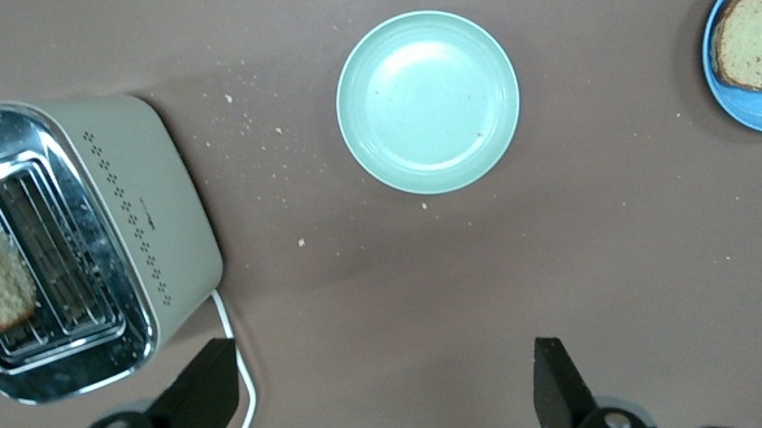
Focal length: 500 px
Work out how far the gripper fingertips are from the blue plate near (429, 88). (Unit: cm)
Roughly 41.8 centimeters.
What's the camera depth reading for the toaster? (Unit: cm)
Roughly 40.1 centimeters.
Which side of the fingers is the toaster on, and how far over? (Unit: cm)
Left: 24.6 centimeters.
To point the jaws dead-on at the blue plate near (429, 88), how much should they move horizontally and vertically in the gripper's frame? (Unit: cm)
Right: 2.0 centimeters, then up: 10.4 centimeters.
